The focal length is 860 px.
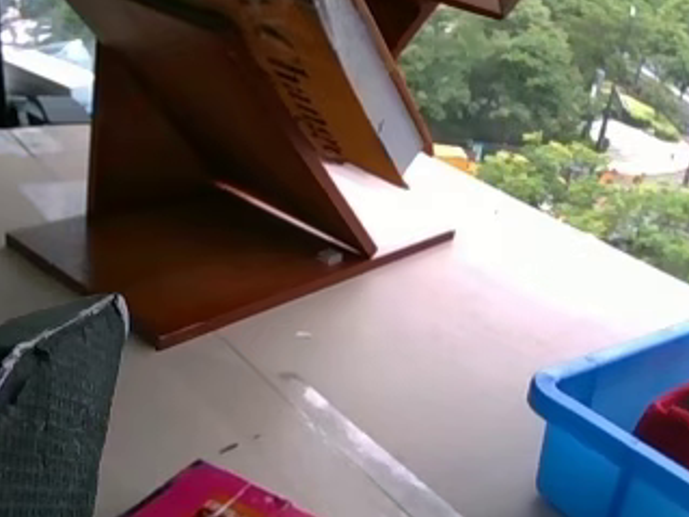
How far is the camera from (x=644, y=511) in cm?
35.8

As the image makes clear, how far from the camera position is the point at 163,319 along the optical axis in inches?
19.73

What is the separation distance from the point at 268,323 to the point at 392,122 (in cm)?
15.1

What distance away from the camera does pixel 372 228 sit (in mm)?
697

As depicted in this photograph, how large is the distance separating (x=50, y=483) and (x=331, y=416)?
376 mm

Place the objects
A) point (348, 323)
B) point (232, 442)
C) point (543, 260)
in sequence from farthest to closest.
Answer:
point (543, 260), point (348, 323), point (232, 442)

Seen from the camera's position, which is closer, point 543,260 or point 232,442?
point 232,442

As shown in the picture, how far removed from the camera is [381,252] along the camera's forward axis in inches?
25.56

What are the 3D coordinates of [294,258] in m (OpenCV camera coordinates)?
(-0.035, 0.000, 0.609)

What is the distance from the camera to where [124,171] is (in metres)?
0.61

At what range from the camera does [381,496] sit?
1.300 feet

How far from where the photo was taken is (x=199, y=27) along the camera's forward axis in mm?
436

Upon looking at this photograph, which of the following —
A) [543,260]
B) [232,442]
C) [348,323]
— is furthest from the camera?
[543,260]

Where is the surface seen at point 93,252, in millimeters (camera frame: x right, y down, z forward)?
(-165, -5, 563)

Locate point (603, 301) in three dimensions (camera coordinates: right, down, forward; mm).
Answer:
(200, 33, 654)

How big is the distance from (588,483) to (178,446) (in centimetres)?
19.0

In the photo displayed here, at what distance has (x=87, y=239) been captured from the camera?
58.0cm

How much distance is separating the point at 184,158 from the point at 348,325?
7.99 inches

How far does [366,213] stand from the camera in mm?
728

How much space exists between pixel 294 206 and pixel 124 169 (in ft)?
0.41

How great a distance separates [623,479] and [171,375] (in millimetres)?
235

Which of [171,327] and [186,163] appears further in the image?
[186,163]
